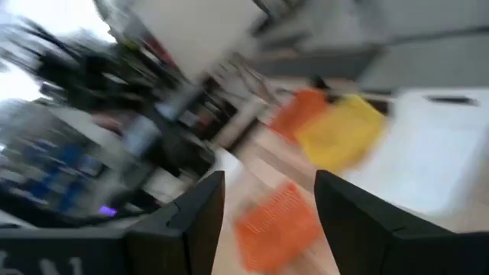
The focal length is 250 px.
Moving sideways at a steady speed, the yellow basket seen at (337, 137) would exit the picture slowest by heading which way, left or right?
left
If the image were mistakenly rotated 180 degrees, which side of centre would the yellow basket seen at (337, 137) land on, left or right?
left
